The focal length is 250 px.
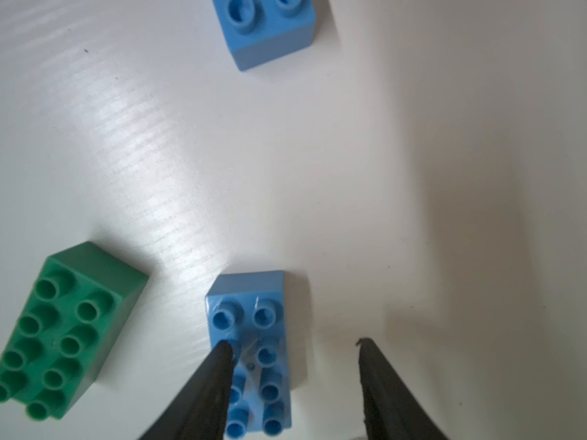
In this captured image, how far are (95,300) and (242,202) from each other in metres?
0.07

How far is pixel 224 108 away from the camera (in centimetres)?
10.2

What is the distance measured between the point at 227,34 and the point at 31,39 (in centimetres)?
7.9

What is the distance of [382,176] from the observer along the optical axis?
0.375ft

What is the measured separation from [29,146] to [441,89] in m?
0.18

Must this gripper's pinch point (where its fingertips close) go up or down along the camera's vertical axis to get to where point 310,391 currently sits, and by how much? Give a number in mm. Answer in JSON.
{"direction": "down", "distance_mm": 38}

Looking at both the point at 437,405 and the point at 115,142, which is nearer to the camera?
the point at 115,142

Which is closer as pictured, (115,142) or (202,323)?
(115,142)

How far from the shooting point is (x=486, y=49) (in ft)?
0.35

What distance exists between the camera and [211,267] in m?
0.12

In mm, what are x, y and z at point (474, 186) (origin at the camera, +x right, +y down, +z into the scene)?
(87, -15, 119)

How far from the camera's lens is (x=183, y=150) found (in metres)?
0.10

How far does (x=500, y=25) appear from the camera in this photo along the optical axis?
0.11 metres

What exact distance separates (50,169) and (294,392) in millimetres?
152

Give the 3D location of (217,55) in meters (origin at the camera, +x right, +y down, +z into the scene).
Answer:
(-0.031, -0.062, 0.098)

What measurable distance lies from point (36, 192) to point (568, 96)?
24.0 centimetres

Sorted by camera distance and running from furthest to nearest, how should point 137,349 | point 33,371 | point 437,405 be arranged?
point 437,405 → point 137,349 → point 33,371

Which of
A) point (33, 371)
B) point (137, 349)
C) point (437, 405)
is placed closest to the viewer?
point (33, 371)

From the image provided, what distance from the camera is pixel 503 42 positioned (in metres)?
0.11

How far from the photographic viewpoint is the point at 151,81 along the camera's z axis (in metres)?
0.10

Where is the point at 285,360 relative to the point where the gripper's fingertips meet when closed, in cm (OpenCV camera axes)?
(-0.2, 0.6, 0.8)

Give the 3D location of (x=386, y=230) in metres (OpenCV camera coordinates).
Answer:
(0.045, 0.004, 0.120)

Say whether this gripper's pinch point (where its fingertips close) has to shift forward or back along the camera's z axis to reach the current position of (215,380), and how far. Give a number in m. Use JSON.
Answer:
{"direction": "back", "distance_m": 0.018}

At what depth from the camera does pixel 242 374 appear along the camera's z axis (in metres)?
0.10

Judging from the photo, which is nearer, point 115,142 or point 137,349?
point 115,142

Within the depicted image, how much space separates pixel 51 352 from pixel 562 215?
24.0 centimetres

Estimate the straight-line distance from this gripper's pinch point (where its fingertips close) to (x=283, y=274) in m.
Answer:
0.04
